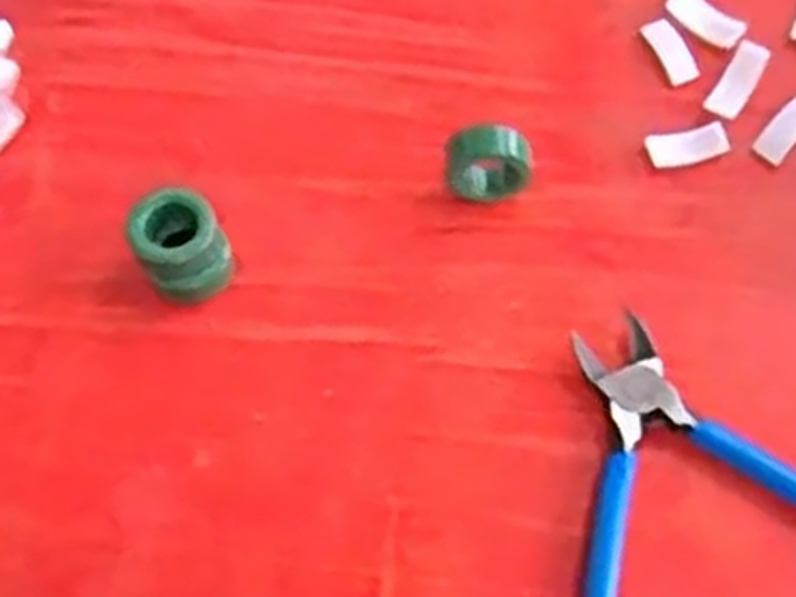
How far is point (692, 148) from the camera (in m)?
0.487
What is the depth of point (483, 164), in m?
0.463
